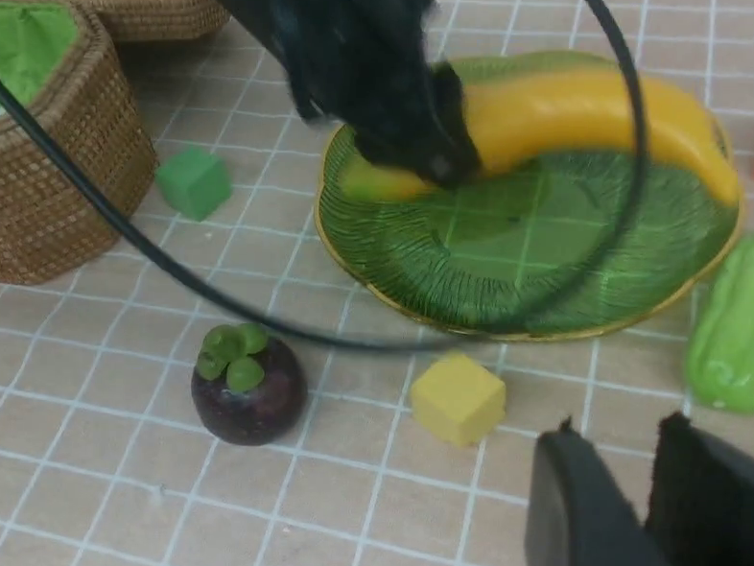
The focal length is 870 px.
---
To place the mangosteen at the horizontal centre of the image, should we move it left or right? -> right
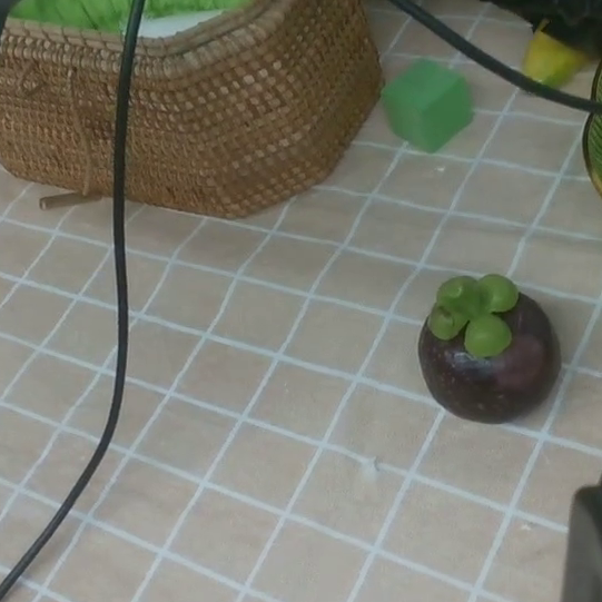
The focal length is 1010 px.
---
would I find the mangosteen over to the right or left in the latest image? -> right
